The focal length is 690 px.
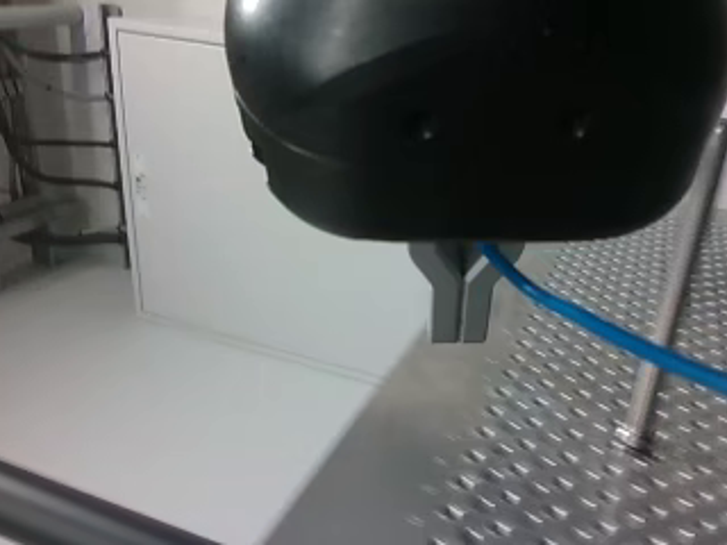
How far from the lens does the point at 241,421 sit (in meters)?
1.44

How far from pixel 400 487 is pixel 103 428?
1241mm

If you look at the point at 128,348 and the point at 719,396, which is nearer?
the point at 719,396

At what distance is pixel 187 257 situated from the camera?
1.67 metres

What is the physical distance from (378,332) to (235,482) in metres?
0.45

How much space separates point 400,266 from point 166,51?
653 mm

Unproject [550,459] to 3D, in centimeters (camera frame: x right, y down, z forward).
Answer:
(8.8, 8.8, 31.7)

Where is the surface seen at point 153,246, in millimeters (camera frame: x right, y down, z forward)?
(-501, -62, 1694)

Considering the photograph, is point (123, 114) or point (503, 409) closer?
point (503, 409)

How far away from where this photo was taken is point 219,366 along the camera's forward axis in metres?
1.62

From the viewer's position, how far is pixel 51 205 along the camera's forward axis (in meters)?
1.96

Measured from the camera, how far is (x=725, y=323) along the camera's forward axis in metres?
0.47

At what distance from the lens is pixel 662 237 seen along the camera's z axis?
0.62 meters

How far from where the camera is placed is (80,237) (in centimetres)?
200.0

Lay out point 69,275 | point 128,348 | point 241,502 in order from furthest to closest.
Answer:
point 69,275 > point 128,348 > point 241,502

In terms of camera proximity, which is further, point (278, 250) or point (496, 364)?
point (278, 250)

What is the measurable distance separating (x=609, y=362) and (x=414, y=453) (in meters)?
0.15

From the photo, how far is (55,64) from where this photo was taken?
1851 mm

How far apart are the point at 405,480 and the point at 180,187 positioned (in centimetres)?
139.1

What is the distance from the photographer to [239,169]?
1508 millimetres

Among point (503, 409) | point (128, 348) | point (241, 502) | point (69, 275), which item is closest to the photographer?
point (503, 409)

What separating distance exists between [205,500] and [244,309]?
0.52m

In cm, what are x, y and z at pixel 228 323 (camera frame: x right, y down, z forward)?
(-32.5, 12.4, 168.8)
